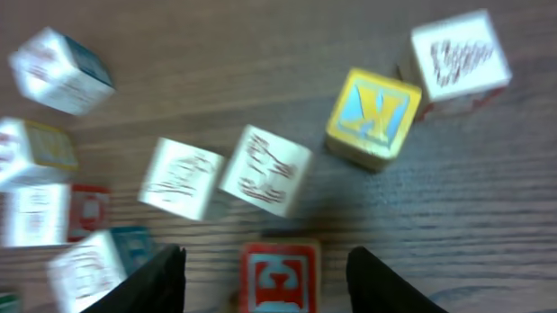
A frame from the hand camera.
Tell me the distance between the camera and pixel column 163, row 82. Answer in millimetres.
174 millimetres
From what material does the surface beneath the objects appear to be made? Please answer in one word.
Wood
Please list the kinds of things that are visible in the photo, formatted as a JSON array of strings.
["cubes with printed faces", "wooden surface", "dark gripper fingers"]
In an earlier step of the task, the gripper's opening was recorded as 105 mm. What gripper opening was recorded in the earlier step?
It was 105 mm.
how much further is pixel column 395, row 59 than pixel column 280, row 209 from the cam
Answer in millimetres.
32 millimetres
Pixel column 531, row 135 vs the red-faced cube at column 279, row 281: is the first one farther from the camera?
yes
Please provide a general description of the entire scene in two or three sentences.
Several small cubes with printed symbols and coloured faces are scattered across a brown wooden surface. Two dark gripper fingers appear at the lower edge, with a red-faced cube between them. The image is somewhat blurred.
